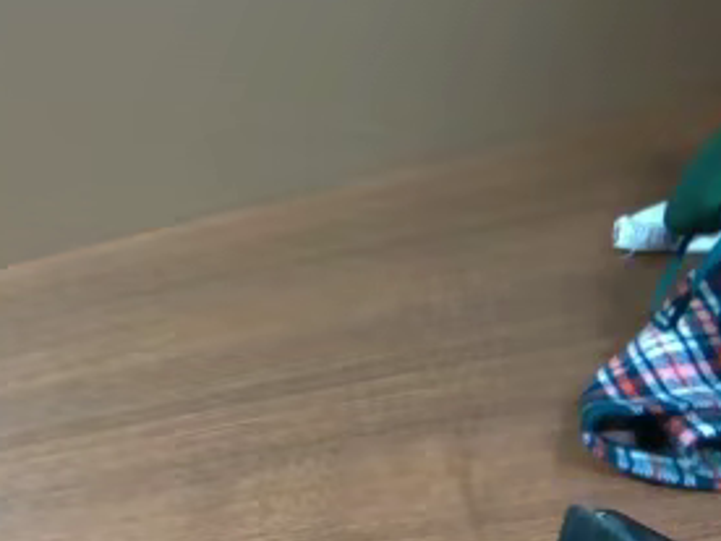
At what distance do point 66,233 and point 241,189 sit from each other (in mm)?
135

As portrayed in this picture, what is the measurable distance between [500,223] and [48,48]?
1.016 feet

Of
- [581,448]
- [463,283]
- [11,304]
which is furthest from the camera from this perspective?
[11,304]

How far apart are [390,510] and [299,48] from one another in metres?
0.330

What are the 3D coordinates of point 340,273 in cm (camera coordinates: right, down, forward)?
(-1.4, 0.1, 51.4)

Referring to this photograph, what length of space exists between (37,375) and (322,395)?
0.176 metres

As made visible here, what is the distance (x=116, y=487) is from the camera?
1.253 feet

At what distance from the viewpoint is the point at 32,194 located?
1.914 ft

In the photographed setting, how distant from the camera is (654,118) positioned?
61.3cm

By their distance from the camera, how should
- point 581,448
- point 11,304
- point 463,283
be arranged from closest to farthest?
point 581,448, point 463,283, point 11,304

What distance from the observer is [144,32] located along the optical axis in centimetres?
54.1

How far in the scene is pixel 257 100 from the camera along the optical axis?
57.9cm

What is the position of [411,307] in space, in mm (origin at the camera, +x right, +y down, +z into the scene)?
(25, 19, 472)

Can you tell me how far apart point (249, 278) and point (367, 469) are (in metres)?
0.188

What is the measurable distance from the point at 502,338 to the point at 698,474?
0.116 meters

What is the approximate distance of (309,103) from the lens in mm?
588

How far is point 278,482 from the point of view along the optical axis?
1.220 ft

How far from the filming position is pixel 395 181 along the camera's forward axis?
606 mm

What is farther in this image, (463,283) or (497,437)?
(463,283)

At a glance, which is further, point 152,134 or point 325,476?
point 152,134

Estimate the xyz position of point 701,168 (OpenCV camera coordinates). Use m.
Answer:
(0.145, -0.045, 0.411)

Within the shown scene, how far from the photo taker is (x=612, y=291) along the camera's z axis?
45.4cm

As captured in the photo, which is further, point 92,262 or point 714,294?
point 92,262
